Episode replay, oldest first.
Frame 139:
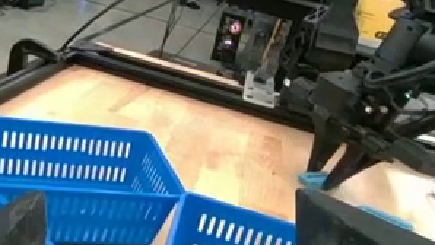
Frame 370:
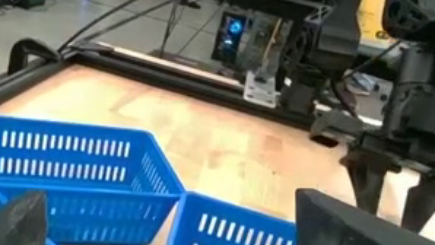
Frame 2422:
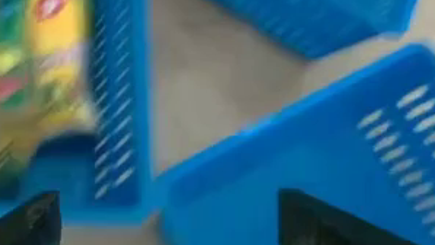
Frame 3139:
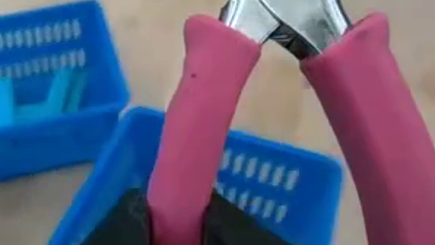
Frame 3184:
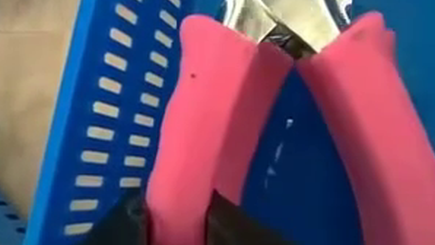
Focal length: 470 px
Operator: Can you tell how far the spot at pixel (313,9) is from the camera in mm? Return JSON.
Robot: {"estimate_mm": 104}
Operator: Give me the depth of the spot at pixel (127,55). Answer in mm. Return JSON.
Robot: {"estimate_mm": 130}
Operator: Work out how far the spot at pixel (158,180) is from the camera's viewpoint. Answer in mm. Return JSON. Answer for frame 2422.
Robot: {"estimate_mm": 165}
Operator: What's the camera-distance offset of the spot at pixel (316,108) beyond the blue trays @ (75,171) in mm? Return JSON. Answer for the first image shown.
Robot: {"estimate_mm": 123}
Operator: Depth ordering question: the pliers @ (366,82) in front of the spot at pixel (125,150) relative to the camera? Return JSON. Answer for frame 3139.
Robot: {"estimate": true}
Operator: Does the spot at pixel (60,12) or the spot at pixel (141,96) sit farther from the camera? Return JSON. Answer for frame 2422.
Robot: {"estimate": "spot at pixel (60,12)"}
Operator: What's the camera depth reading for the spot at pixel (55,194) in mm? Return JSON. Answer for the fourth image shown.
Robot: {"estimate_mm": 286}
